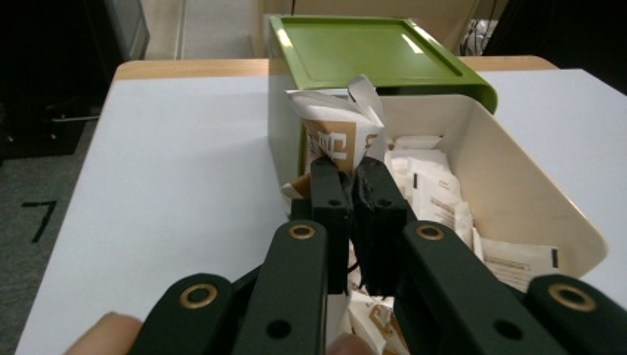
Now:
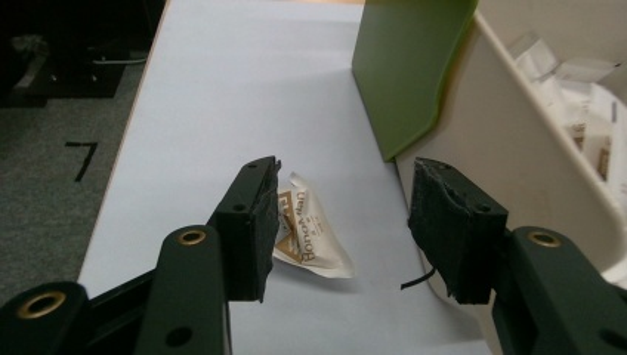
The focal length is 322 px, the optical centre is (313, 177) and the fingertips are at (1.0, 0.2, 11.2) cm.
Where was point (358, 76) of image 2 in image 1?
[271, 143]
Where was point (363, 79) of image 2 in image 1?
[273, 147]
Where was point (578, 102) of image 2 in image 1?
[402, 170]
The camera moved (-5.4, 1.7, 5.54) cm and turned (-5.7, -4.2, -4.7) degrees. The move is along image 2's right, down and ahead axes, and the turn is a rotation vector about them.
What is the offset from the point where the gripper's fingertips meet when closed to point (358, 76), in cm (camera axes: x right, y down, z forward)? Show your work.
Same point in image 1: (271, 143)
Lens distortion: small
Corrected for the turn = (271, 143) rotated by (5.7, 4.2, 4.7) degrees = (299, 108)
Parallax in x = 299 - 358 = -59 px
Pixels from centre = 299 - 313 = -14 px
Depth = (focal length * move right - pixels from centre * move ahead) / parallax = (322 * (-5.4) - (-14) * 5.54) / (-59) = (-1738.8 - (-77.56)) / (-59) = -1661.24 / (-59) = 28.2 cm
Right of the camera = (x - centre x) * depth / focal length = (358 - 313) * 28.2 / 322 = 3.9 cm
Down from the camera = (y - centre y) * depth / focal length = (76 - 177) * 28.2 / 322 = -8.8 cm
Offset = (right, down, depth) - fingertips = (3.9, -8.8, 28.2) - (1.0, 0.2, 11.2) = (2.9, -9.0, 17.0) cm
Would the fingertips close on that exact spot? no
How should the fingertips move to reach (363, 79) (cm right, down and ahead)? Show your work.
Same point in image 1: (273, 147)
Lens distortion: small
Corrected for the turn = (273, 147) rotated by (5.7, 4.2, 4.7) degrees = (300, 112)
Parallax in x = 300 - 363 = -63 px
Pixels from centre = 300 - 313 = -13 px
Depth = (focal length * move right - pixels from centre * move ahead) / parallax = (322 * (-5.4) - (-13) * 5.54) / (-63) = (-1738.8 - (-72.02)) / (-63) = -1666.78 / (-63) = 26.5 cm
Right of the camera = (x - centre x) * depth / focal length = (363 - 313) * 26.5 / 322 = 4.1 cm
Down from the camera = (y - centre y) * depth / focal length = (79 - 177) * 26.5 / 322 = -8.1 cm
Offset = (right, down, depth) - fingertips = (4.1, -8.1, 26.5) - (1.0, 0.2, 11.2) = (3.1, -8.3, 15.3) cm
Would the fingertips close on that exact spot? no
